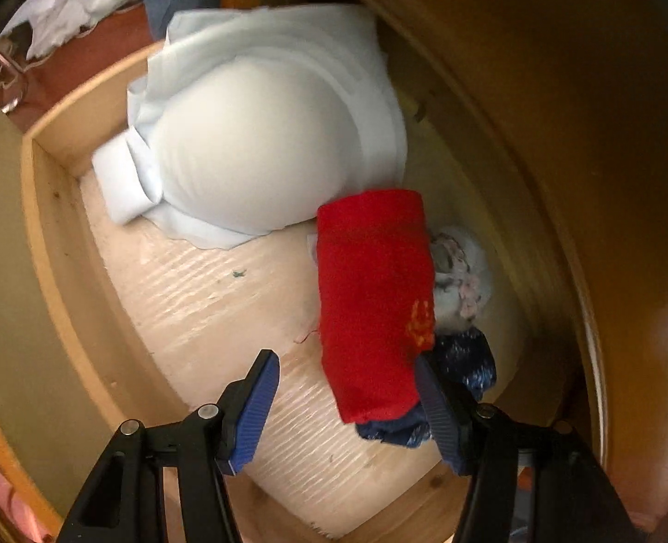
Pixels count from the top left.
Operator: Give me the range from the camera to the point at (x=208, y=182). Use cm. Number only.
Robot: 13.4
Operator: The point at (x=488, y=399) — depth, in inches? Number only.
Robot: 8.1
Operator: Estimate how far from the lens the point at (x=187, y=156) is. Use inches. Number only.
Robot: 5.1
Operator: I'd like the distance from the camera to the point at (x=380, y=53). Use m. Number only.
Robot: 0.127
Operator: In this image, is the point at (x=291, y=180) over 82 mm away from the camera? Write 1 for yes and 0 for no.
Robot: 1
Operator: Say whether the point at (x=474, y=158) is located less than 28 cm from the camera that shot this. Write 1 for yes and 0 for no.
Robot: 1
